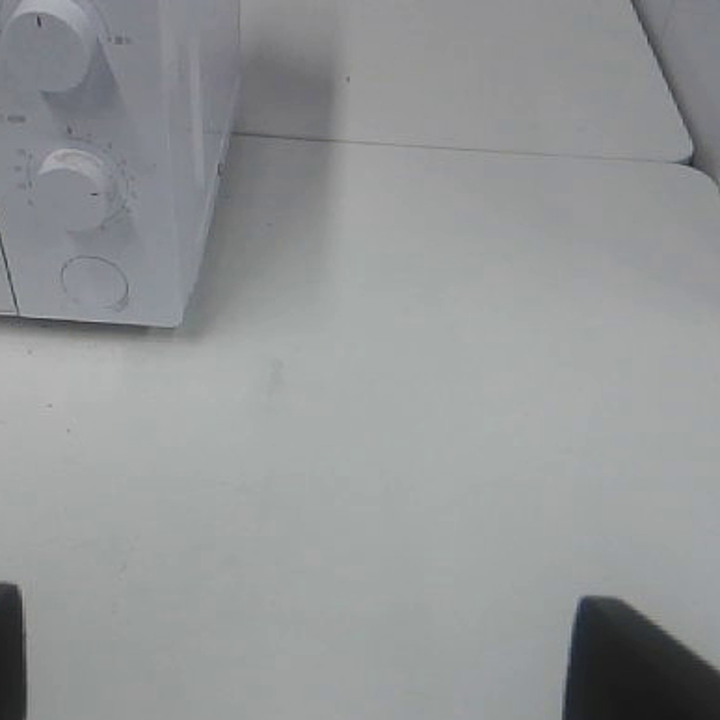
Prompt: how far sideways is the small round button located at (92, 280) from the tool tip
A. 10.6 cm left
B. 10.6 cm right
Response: A

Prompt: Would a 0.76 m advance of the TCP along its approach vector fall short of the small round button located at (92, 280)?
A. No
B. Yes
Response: A

